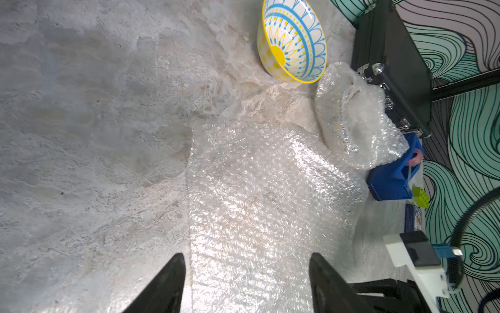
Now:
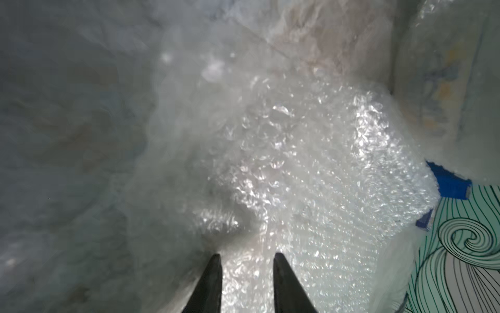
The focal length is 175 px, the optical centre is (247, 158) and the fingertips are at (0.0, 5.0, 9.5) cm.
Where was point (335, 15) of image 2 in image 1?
[270, 103]
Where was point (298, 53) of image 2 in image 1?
[253, 120]
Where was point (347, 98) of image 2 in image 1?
[281, 134]
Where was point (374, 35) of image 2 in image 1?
[298, 106]
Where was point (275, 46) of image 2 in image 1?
[242, 119]
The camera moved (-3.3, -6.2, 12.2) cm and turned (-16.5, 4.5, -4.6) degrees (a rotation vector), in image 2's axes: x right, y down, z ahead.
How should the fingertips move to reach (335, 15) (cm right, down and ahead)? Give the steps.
In image 1: (270, 103)
Lens distortion: small
With the camera's turn undone = (270, 103) rotated by (16.5, -4.5, 4.6) degrees = (266, 43)
Disparity in x = 266 − 335 = -69 px
Pixels from centre = 266 − 247 = 19 px
Depth = (focal length × move right − pixels from centre × move ahead) / disparity = (175 × (-3.3) − 19 × 12.2) / (-69) = (-577.5 − 231.8) / (-69) = -809.3 / (-69) = 11.7 cm
Right of the camera ≈ 5.9 cm
Down from the camera ≈ -8.9 cm
From the fingertips = (right, down, depth) − fingertips = (5.9, -8.9, 11.7) − (0.0, 5.0, 9.5) = (5.9, -13.9, 2.2) cm
Between the fingers? no
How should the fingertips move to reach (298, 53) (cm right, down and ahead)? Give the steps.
In image 1: (253, 120)
Lens distortion: small
With the camera's turn undone = (253, 120) rotated by (16.5, -4.5, 4.6) degrees = (245, 62)
Disparity in x = 245 − 298 = -53 px
Pixels from centre = 245 − 247 = -2 px
Depth = (focal length × move right − pixels from centre × move ahead) / disparity = (175 × (-3.3) − (-2) × 12.2) / (-53) = (-577.5 − (-24.4)) / (-53) = -553.1 / (-53) = 10.4 cm
Right of the camera ≈ 3.1 cm
Down from the camera ≈ -5.8 cm
From the fingertips = (right, down, depth) − fingertips = (3.1, -5.8, 10.4) − (0.0, 5.0, 9.5) = (3.1, -10.8, 0.9) cm
Between the fingers? no
